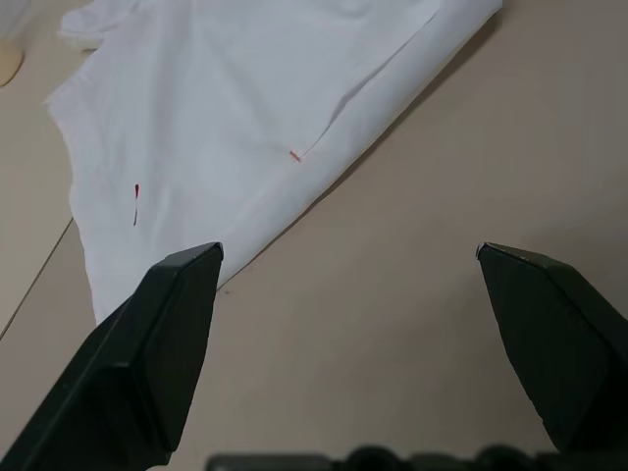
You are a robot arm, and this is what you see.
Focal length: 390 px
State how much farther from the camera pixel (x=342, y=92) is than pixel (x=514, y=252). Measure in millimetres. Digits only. 84
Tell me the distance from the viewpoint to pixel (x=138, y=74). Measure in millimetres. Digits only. 282
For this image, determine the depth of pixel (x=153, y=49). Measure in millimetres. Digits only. 286
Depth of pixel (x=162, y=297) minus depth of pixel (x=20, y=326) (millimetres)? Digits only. -196
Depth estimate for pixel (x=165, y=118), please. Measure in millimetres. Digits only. 240
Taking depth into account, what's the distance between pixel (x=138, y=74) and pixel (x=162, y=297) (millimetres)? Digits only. 271
